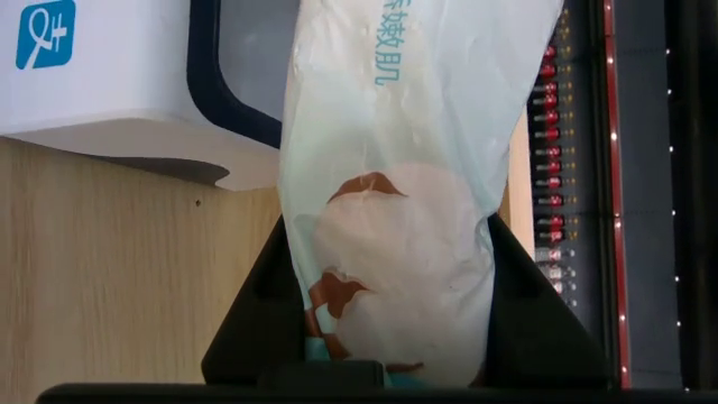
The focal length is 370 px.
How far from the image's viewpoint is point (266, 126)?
5.81 inches

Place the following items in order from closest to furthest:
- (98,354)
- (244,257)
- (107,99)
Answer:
(107,99), (98,354), (244,257)

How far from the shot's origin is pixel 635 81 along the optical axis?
6.290 feet

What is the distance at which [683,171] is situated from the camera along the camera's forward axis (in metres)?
1.899

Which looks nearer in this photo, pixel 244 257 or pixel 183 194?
pixel 183 194

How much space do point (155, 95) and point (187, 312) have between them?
5.18 inches

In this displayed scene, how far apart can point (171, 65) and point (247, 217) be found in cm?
15.5

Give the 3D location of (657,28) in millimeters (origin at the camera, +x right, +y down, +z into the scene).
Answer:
(1572, -928, 1914)

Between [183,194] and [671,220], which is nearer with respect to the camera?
[183,194]

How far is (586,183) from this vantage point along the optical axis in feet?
6.241

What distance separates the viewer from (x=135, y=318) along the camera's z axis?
0.164 m

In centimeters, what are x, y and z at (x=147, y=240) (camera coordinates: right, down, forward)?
(-9.9, 1.7, 17.1)

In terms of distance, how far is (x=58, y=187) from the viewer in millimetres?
134

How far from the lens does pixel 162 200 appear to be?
18.2 centimetres

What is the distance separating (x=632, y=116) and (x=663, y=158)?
273mm

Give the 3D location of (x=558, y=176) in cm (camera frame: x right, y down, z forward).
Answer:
(104.3, -14.6, 191.5)

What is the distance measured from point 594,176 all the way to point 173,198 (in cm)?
216.6

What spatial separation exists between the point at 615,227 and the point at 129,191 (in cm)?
220.2

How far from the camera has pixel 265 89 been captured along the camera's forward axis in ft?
0.481

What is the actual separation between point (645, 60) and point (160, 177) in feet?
8.147

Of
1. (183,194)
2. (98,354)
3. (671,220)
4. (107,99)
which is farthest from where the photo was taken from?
(671,220)

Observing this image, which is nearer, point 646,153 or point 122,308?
point 122,308

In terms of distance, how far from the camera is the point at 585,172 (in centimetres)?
190.6
